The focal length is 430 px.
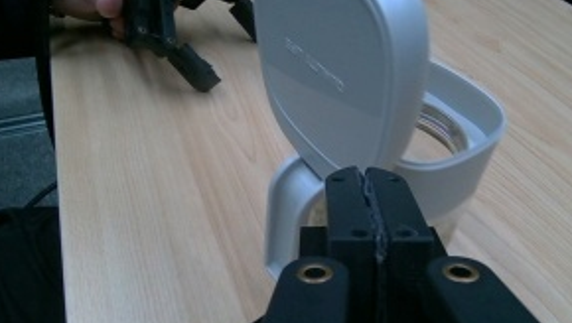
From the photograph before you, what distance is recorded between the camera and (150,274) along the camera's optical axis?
24.5 centimetres

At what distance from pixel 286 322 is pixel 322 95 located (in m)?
0.102

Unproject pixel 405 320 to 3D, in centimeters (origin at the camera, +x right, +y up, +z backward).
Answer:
(2.2, -2.9, -7.7)

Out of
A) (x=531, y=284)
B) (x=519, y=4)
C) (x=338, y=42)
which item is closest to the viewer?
(x=338, y=42)

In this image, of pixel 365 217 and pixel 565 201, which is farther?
pixel 565 201

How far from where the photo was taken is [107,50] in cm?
41.3

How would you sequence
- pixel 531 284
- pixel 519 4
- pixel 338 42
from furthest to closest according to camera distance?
1. pixel 519 4
2. pixel 531 284
3. pixel 338 42

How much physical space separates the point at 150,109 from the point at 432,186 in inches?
9.91

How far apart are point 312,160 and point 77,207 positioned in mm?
178

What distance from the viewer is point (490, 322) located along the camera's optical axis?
0.185ft

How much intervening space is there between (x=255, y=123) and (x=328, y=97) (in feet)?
0.657

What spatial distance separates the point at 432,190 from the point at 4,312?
0.314 m

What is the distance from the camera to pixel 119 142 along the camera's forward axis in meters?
0.324

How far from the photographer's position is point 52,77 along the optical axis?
1.245 feet

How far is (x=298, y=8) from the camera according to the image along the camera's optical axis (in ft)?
0.460

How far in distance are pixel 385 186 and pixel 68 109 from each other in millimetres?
318

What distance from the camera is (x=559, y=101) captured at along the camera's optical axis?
14.76 inches

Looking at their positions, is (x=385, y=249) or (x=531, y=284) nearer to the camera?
(x=385, y=249)

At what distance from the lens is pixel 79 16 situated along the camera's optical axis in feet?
1.300

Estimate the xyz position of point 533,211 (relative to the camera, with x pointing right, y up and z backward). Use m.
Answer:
(0.171, -0.035, -0.279)

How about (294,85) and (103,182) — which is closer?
(294,85)

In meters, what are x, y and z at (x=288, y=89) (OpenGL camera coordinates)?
(0.002, 0.028, -0.168)

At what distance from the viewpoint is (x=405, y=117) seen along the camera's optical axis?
0.421ft
